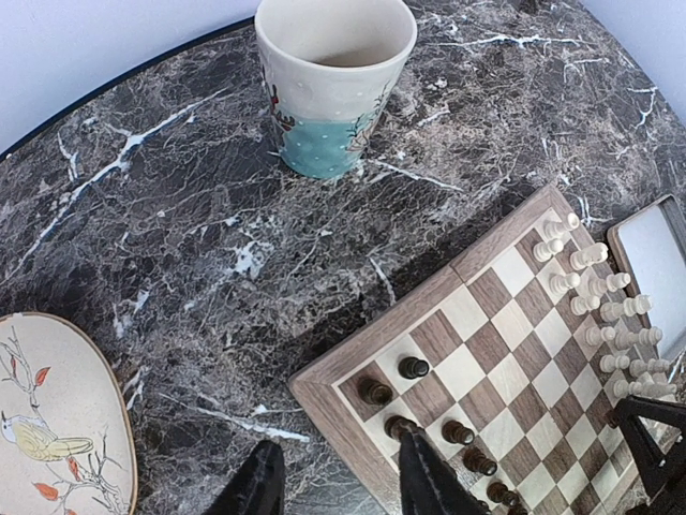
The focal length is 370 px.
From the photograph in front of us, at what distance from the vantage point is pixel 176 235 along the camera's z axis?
0.904 feet

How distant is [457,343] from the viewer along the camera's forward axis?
246 millimetres

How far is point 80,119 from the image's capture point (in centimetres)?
29.8

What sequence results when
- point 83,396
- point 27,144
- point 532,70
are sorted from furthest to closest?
point 532,70
point 27,144
point 83,396

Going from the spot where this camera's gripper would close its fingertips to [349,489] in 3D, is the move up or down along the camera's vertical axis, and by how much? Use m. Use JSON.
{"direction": "down", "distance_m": 0.117}

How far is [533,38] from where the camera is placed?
390 millimetres

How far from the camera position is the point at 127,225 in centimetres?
27.4

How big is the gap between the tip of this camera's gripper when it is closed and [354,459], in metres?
0.15

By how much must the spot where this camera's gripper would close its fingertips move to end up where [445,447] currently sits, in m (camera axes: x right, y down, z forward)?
(0.075, 0.077, 0.132)

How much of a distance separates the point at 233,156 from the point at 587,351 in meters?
0.35

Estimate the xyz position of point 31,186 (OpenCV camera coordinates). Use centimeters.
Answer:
(-29.9, -7.2, 27.4)

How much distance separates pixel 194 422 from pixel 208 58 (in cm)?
33.9

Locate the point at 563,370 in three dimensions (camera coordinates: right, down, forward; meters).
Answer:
(0.185, 0.090, 0.248)

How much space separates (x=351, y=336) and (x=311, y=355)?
0.04 meters

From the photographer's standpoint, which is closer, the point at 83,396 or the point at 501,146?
the point at 83,396

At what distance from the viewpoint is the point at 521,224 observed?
0.28m

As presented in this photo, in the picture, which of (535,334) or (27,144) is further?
(27,144)

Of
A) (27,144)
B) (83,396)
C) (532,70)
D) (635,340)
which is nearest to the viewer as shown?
(83,396)

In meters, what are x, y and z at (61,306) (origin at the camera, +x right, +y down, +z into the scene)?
(-0.230, 0.040, 0.250)

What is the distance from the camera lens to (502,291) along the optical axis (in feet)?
0.85

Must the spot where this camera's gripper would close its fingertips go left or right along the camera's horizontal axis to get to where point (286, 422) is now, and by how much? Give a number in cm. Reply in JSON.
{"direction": "left", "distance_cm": 3.7}

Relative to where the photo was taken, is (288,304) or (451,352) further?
(288,304)

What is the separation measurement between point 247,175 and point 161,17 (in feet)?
0.70

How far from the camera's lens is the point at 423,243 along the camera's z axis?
0.961 ft

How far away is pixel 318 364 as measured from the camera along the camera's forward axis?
23.2cm

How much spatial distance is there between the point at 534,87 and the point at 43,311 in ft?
1.83

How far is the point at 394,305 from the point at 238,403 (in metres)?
0.13
